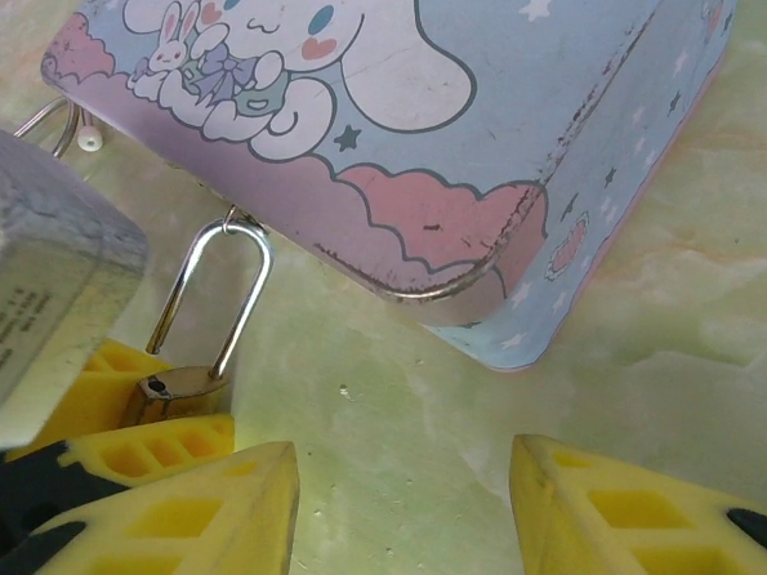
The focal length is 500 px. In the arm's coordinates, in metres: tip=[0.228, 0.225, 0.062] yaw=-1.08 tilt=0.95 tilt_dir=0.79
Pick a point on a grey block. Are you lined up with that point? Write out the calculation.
Grey block: at (43, 292)
Spot straight below the gripper: (477, 475)
Error right in the picture ≈ -0.032 m
Error up in the picture ≈ 0.021 m
Picture right, in the arm's axes = (cos(yaw), sin(yaw)) = (cos(-1.08), sin(-1.08)) = (0.471, -0.882)
Picture up, in the arm's axes = (-sin(yaw), cos(yaw)) = (0.882, 0.471)
Move = error right × picture right + error up × picture up = -0.032 × (0.471, -0.882) + 0.021 × (0.882, 0.471) = (0.003, 0.038) m
Goal = tip + move = (0.228, 0.225) + (0.003, 0.038) = (0.231, 0.263) m
Distance to move = √(0.003² + 0.038²) = 0.038 m
Lined up (within 0.02 m)? 0.038 ≥ 0.02, so no
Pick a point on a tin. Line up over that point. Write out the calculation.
Tin: at (405, 123)
Spot straight below the gripper: (477, 475)
Error right in the picture ≈ 0.012 m, after correcting for the viewing angle (in raw pixels, the point is left of the landing spot)
Error up in the picture ≈ 0.057 m
Picture right, in the arm's axes = (cos(yaw), sin(yaw)) = (cos(-1.08), sin(-1.08)) = (0.471, -0.882)
Picture up, in the arm's axes = (-sin(yaw), cos(yaw)) = (0.882, 0.471)
Move = error right × picture right + error up × picture up = 0.012 × (0.471, -0.882) + 0.057 × (0.882, 0.471) = (0.056, 0.016) m
Goal = tip + move = (0.228, 0.225) + (0.056, 0.016) = (0.284, 0.241) m
Distance to move = √(0.056² + 0.016²) = 0.058 m
Lined up before moving (within 0.02 m)? 0.058 ≥ 0.02, so no
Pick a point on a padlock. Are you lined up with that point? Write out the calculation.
Padlock: at (184, 387)
Spot straight below the gripper: (477, 475)
Error right in the picture ≈ -0.085 m
Error up in the picture ≈ 0.028 m
Picture right, in the arm's axes = (cos(yaw), sin(yaw)) = (cos(-1.08), sin(-1.08)) = (0.471, -0.882)
Picture up, in the arm's axes = (-sin(yaw), cos(yaw)) = (0.882, 0.471)
Move = error right × picture right + error up × picture up = -0.085 × (0.471, -0.882) + 0.028 × (0.882, 0.471) = (-0.015, 0.088) m
Goal = tip + move = (0.228, 0.225) + (-0.015, 0.088) = (0.213, 0.313) m
Distance to move = √((-0.015)² + 0.088²) = 0.089 m
Lined up (within 0.02 m)? 0.089 ≥ 0.02, so no
